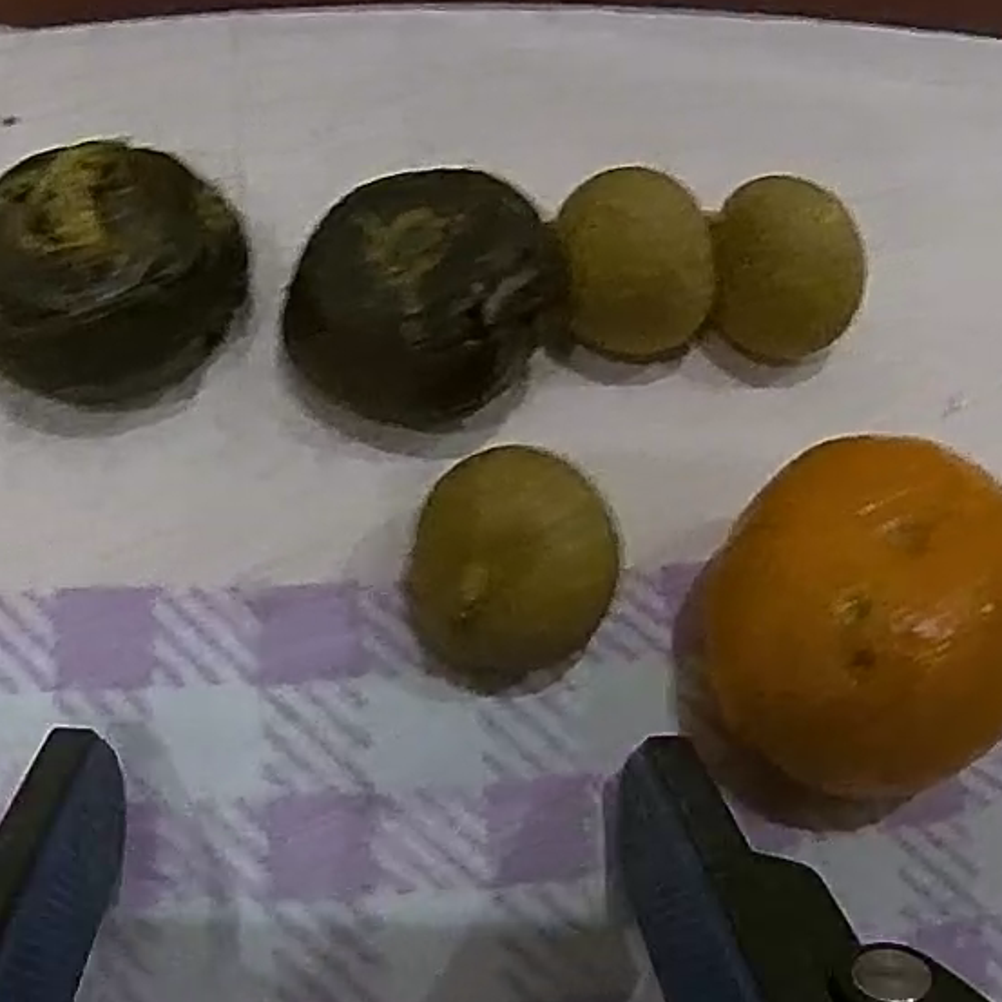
Please state which is bigger in real life, the orange near [877, 598] or the small fruit near [515, 549].
orange
With respect to the orange near [877, 598], is the small fruit near [515, 549] on the right or the left as seen in the photo?
left
